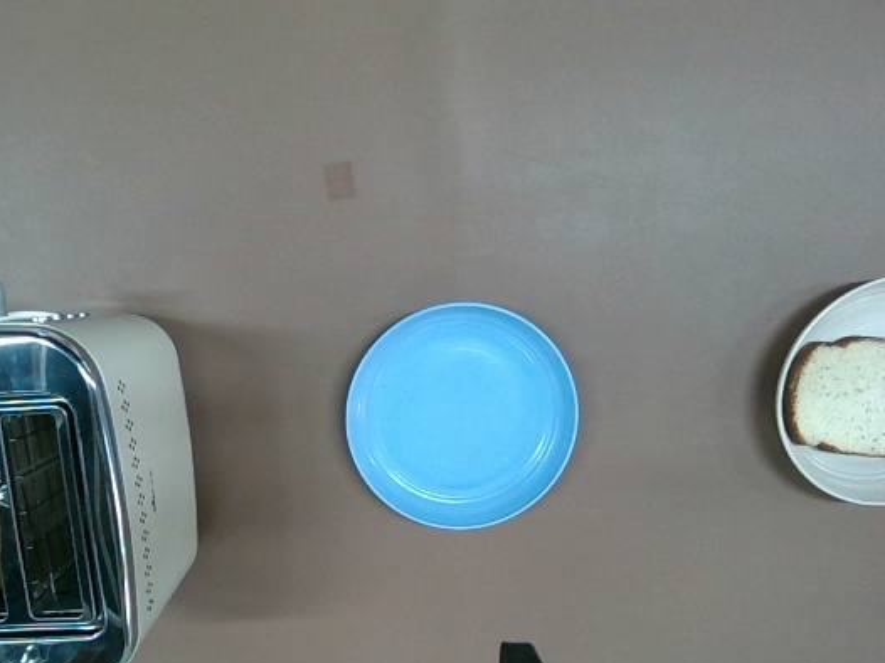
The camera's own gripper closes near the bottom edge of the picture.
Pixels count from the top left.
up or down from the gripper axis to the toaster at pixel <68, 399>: up
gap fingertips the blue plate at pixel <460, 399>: 42.7 centimeters
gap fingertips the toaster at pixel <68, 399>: 29.6 centimeters
